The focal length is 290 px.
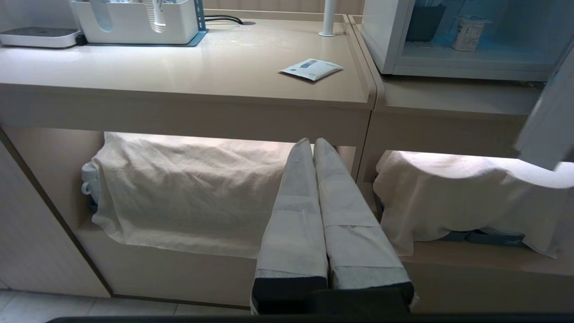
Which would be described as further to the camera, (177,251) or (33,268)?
(33,268)

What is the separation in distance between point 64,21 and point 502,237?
143.6 centimetres

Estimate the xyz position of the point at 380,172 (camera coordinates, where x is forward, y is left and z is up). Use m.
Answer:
(0.920, -0.290, -0.021)

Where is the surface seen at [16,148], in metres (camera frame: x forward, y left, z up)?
(0.701, 0.664, 0.041)

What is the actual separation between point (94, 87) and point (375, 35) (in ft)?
2.069

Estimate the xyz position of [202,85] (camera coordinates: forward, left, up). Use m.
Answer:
(0.594, 0.177, 0.164)

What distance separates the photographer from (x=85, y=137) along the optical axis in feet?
2.988

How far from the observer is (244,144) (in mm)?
933

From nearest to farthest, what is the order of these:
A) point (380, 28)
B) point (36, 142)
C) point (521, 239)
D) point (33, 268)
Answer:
1. point (380, 28)
2. point (36, 142)
3. point (521, 239)
4. point (33, 268)

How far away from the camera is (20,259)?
990mm

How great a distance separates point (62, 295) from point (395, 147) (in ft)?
4.517

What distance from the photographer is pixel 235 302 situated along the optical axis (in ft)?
3.555

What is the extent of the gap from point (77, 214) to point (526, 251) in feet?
4.613

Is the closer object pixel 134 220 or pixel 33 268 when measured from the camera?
pixel 134 220

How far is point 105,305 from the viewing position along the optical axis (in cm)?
112.5

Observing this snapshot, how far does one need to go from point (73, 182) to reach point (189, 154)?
1.172 ft

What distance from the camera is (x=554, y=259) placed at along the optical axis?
0.879 metres

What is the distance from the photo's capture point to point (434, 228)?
868 millimetres

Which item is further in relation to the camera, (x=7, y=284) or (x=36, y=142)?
(x=7, y=284)

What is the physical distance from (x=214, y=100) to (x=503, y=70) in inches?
24.03

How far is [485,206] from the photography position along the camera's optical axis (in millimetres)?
821

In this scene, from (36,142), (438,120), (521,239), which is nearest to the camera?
(438,120)

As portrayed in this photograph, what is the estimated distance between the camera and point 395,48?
1.958 ft
